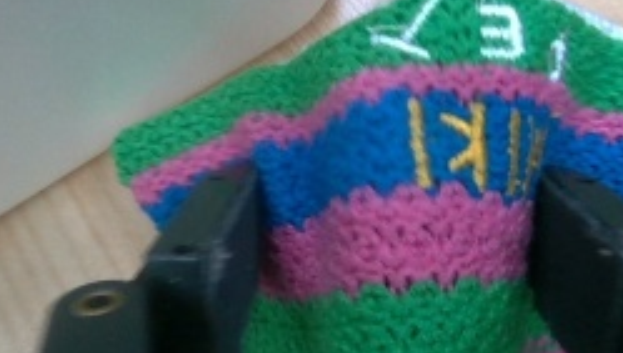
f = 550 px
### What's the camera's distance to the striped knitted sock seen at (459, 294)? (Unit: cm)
7.3 cm

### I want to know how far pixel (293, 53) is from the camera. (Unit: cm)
14.9 cm

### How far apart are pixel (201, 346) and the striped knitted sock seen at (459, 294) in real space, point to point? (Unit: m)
0.034 m

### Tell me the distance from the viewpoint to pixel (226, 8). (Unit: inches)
4.7 in

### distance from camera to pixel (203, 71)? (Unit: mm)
135 mm

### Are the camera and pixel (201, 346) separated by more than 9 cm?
no

